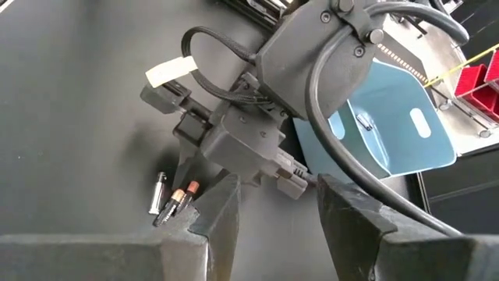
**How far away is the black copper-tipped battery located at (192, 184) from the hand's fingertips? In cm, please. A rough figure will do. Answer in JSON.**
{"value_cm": 17}

